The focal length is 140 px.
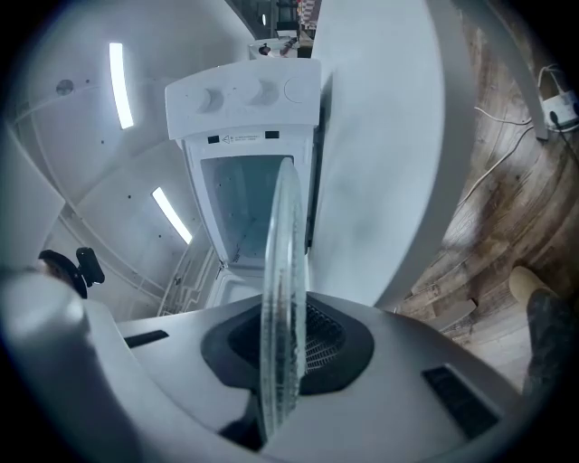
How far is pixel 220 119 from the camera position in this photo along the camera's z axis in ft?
0.49

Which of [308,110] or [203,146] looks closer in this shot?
[308,110]

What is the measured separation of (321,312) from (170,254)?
153.47 inches

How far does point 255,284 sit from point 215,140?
12.85 inches

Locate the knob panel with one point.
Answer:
(245,95)

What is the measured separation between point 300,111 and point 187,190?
4168 mm

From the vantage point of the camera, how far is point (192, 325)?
0.05 metres

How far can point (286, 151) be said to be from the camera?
0.20 meters

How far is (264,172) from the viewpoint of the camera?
0.47 m

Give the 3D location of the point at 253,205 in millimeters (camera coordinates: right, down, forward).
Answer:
(-152, -92, 542)

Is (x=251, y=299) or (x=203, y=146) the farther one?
(x=203, y=146)

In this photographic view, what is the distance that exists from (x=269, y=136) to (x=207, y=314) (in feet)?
0.76

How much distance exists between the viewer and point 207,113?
141 mm

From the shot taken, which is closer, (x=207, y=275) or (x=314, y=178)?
(x=314, y=178)

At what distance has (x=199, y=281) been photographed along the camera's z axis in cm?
279.5

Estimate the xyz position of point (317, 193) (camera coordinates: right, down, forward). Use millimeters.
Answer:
(52, -71, 267)

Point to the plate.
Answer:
(283, 261)

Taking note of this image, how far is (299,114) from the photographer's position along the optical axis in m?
0.15

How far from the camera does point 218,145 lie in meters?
0.20
